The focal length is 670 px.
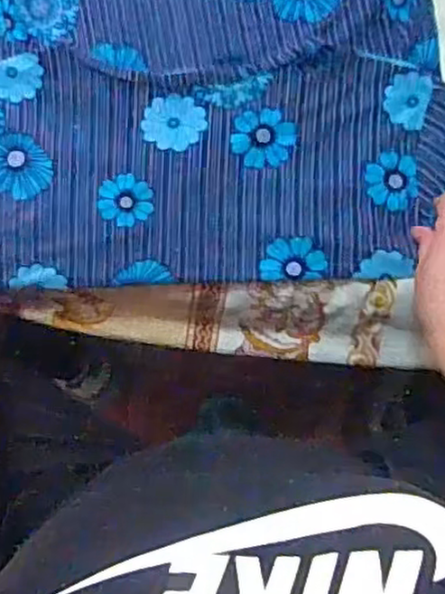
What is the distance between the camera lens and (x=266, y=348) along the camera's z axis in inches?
24.65

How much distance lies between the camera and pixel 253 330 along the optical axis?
623 mm

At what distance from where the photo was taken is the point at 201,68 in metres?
0.553

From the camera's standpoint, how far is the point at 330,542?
261 millimetres

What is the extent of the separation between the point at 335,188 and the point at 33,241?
252 millimetres

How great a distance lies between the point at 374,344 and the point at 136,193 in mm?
246

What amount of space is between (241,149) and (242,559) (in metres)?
0.365

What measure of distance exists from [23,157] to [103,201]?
77mm

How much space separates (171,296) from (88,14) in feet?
0.833

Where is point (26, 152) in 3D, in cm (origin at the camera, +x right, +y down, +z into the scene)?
(-16.5, -12.2, 54.6)

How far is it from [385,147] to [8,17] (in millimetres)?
332

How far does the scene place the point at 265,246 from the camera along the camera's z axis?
557 mm

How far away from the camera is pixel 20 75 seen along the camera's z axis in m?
0.547

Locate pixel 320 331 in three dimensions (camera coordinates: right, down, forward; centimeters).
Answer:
(8.6, 3.0, 61.3)

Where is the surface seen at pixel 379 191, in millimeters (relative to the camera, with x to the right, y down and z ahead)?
(124, -85, 557)

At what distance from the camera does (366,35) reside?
0.557 m

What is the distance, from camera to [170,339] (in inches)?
24.51

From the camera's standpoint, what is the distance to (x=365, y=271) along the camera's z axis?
55.9 centimetres
